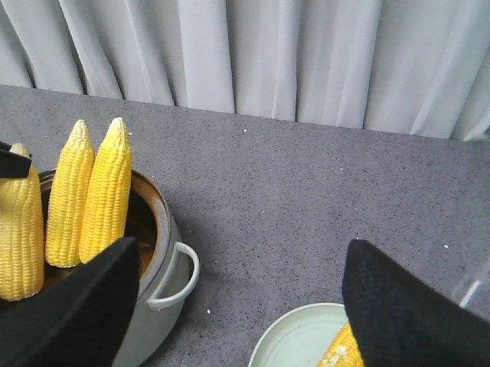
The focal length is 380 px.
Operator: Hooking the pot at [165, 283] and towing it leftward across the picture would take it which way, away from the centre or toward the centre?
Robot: Away from the centre
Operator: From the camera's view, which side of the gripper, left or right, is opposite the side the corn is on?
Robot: Right
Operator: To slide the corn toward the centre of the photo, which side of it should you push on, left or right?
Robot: Left
